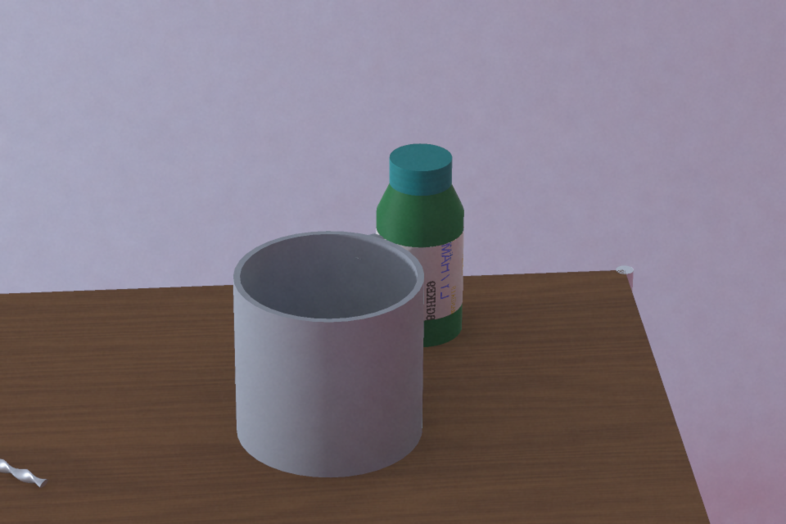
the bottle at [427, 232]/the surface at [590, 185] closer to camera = bottle at [427, 232]
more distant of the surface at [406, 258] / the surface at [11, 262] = surface at [11, 262]
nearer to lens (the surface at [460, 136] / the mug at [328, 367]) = mug at [328, 367]
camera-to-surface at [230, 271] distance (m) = 2.15
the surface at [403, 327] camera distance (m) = 1.29
